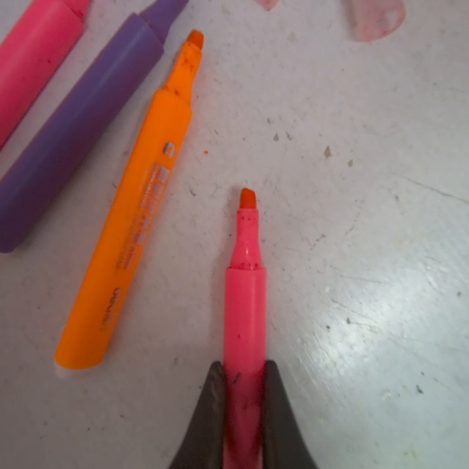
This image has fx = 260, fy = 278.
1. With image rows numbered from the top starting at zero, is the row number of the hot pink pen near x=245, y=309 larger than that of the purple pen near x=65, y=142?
yes
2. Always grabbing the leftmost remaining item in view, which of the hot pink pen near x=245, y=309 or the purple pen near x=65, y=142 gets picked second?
the hot pink pen
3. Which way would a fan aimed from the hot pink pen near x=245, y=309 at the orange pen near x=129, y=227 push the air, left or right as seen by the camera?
left
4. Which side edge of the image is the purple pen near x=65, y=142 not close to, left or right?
right
